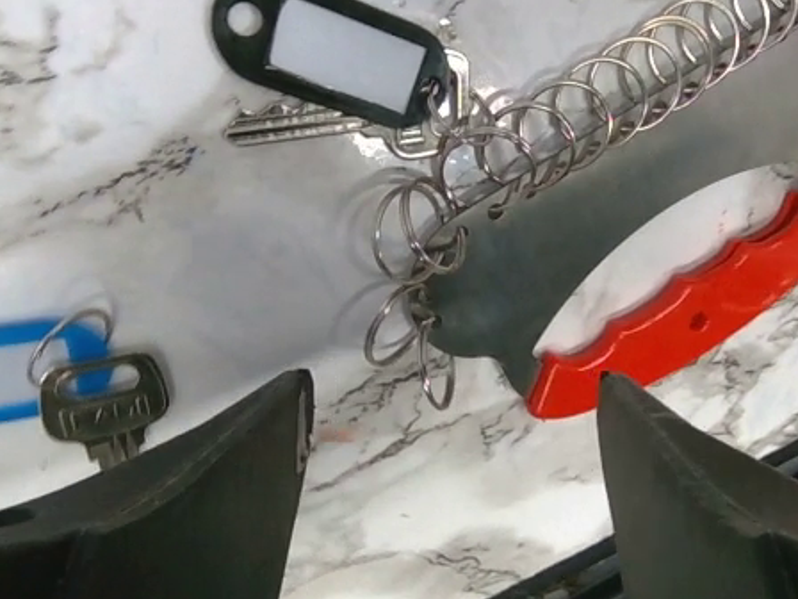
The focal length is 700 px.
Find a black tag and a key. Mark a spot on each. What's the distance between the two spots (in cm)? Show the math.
Black tag: at (296, 38), depth ≈ 13.7 cm
Key: at (107, 421), depth ≈ 15.2 cm
Offset across the image ≈ 9.0 cm
Depth offset = 15.2 − 13.7 = 1.5 cm
Distance = √(offset across the image² + depth offset²) = √(9.0² + 1.5²) = 9.1 cm
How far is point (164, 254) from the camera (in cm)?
14.5
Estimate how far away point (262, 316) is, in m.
0.16
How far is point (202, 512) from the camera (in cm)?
9.2
